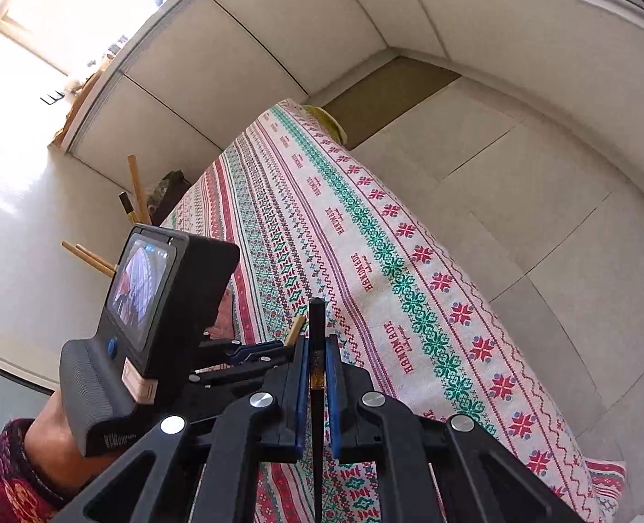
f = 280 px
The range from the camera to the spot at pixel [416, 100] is 79 centimeters.
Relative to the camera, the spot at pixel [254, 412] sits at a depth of 7 centimeters.
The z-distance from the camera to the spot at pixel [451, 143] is 65 centimeters.
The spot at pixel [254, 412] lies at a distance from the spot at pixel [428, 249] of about 19 centimeters.
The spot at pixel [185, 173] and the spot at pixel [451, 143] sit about 101 centimeters from each other.
